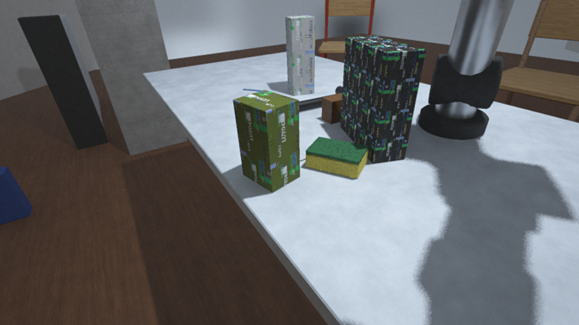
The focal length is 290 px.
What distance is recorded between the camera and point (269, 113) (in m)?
0.390

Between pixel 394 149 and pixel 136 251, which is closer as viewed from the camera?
pixel 394 149

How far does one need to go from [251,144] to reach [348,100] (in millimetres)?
249

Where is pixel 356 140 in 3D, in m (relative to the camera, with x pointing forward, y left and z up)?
(0.575, -0.132, 0.044)

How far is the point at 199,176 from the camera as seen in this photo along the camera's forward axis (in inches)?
64.43

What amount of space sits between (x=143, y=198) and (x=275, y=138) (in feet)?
4.272

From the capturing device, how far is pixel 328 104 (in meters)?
0.658

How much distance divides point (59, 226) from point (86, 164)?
1.933 feet

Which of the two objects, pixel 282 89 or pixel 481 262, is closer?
pixel 481 262

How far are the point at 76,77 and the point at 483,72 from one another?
6.967 ft

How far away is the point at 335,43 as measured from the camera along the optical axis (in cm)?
255.8

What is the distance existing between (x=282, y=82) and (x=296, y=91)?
157mm

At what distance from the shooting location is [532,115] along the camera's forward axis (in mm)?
679

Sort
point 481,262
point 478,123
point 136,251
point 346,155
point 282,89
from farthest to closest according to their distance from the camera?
point 136,251 → point 282,89 → point 478,123 → point 346,155 → point 481,262

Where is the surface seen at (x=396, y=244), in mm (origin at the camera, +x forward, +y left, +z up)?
(356, -131, -100)

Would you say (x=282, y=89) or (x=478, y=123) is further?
(x=282, y=89)

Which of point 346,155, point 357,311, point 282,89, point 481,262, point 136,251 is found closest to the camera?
point 357,311

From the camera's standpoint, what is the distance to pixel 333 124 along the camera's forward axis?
0.673m

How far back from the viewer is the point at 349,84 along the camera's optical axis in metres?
0.570

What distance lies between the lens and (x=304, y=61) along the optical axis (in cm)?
81.4

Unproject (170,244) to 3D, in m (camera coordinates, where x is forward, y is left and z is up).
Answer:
(1.200, 0.488, -0.339)

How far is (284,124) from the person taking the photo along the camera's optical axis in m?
0.418

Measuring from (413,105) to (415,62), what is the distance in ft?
0.229
